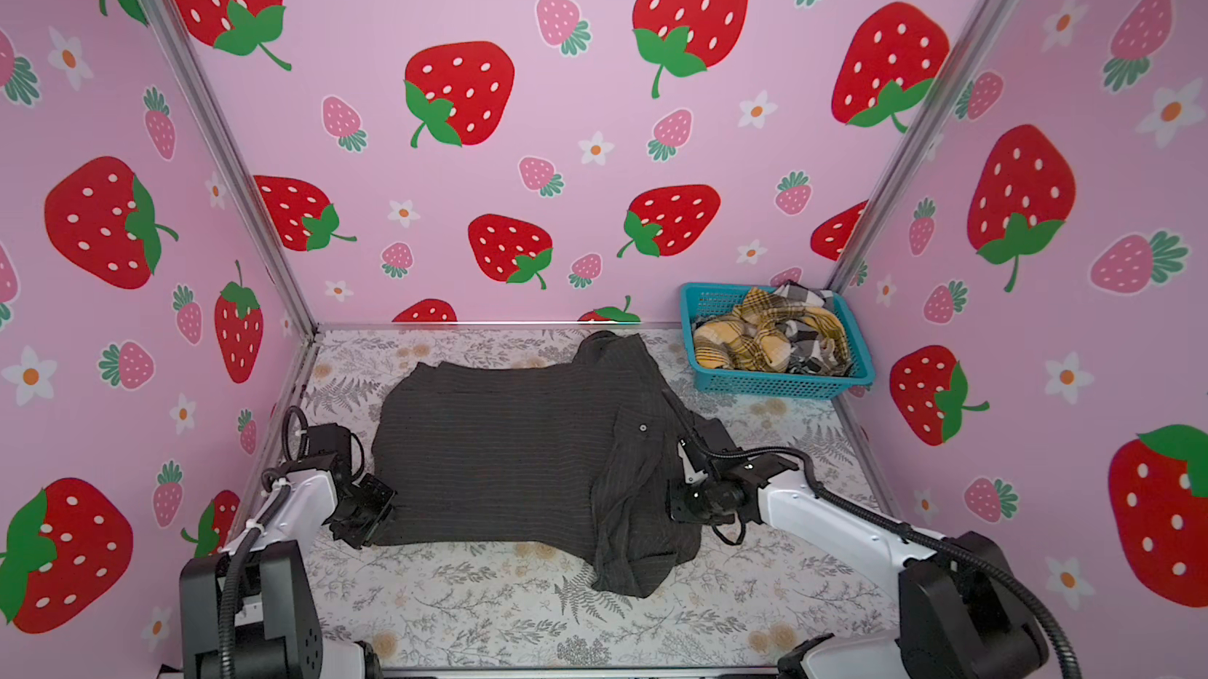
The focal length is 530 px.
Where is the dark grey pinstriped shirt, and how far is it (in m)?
(584, 460), 0.932 m
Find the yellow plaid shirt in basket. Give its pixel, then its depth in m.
(752, 336), 1.078 m
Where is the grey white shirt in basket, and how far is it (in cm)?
(808, 351), 102.1 cm
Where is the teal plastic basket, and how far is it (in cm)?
(697, 300), 119.0 cm
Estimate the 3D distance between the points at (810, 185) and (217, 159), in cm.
107.8
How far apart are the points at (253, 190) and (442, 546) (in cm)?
73.9
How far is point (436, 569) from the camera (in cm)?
88.4
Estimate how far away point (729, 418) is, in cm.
107.4
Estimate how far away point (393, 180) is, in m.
1.00
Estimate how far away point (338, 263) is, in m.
1.13
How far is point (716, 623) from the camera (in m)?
0.83
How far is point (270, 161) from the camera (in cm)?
97.3
